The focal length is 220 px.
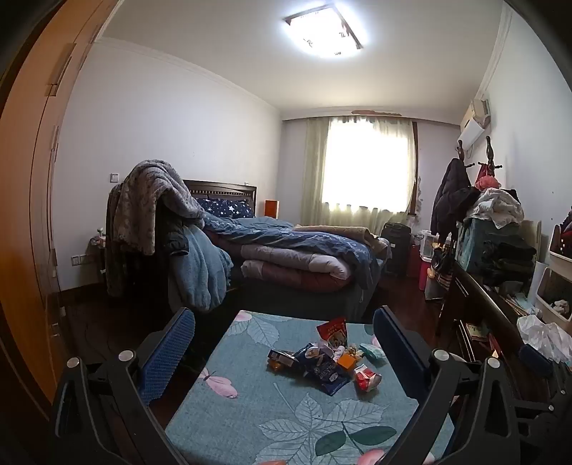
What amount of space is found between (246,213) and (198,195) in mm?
651

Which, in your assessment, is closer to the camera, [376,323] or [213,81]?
[376,323]

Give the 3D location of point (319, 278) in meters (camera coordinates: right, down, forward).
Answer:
(0.163, 0.145, 0.941)

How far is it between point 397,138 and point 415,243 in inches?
65.10

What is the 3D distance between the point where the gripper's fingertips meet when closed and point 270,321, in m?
0.612

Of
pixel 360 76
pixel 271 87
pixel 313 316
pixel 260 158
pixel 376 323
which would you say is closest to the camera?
pixel 376 323

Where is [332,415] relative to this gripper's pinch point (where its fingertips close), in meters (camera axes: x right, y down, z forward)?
(0.101, 0.303, 0.202)

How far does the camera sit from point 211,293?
2.977 ft

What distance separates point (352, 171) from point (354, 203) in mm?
535

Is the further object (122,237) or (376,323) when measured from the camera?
(122,237)

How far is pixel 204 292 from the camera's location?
0.840m

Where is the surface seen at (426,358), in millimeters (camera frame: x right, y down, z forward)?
(60, 47, 67)

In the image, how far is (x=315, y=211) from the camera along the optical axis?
367.4 centimetres

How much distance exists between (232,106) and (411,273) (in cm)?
353.5

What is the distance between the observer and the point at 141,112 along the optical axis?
1.615m

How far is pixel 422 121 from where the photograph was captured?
253.6cm

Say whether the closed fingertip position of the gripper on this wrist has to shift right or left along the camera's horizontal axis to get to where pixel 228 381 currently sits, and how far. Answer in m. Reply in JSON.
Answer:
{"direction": "left", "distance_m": 0.120}

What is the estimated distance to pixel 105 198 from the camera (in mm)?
1546

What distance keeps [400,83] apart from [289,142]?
2.316 m

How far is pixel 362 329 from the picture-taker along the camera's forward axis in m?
0.671

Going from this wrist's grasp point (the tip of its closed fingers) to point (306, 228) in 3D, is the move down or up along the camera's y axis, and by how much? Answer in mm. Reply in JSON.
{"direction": "up", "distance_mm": 138}

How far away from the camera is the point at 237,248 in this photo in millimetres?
1205

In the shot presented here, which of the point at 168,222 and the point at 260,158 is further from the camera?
the point at 260,158

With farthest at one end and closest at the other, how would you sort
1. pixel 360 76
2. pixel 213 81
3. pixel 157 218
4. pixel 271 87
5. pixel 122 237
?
pixel 271 87
pixel 213 81
pixel 360 76
pixel 157 218
pixel 122 237

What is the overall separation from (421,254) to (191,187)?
9.780ft

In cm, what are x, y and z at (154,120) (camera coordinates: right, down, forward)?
(-136.9, -135.3, 178.2)

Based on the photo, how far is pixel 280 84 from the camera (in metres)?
2.541
